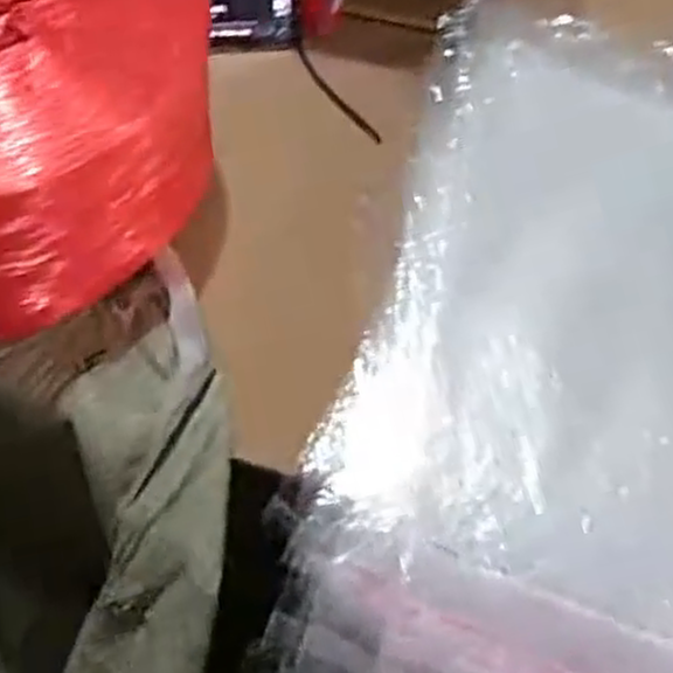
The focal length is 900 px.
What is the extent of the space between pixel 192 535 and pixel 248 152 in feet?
0.899

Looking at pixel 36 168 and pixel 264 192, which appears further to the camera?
pixel 264 192

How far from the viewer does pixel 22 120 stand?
0.477m

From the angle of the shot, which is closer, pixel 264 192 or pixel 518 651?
pixel 518 651

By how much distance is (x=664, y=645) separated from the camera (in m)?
0.452

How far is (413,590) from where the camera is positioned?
442 millimetres

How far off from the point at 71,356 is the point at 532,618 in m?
0.271

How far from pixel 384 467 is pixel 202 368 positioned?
10.8cm

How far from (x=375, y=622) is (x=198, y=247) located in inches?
9.43

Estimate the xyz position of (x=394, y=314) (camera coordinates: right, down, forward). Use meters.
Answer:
(0.032, -0.014, 0.529)

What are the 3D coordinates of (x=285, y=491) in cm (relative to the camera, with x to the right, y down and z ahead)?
(-2.8, 7.9, 48.6)

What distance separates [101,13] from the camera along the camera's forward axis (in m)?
0.490

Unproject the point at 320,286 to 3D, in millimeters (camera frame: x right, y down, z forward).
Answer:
(-12, -35, 623)

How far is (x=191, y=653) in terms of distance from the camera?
48.2 centimetres

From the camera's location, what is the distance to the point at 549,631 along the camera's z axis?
17.78 inches

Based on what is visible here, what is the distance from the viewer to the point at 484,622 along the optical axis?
17.52 inches

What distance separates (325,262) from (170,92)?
171 millimetres

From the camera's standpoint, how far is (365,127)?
0.659 meters

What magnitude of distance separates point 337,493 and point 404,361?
0.084 metres

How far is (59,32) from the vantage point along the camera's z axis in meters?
0.479
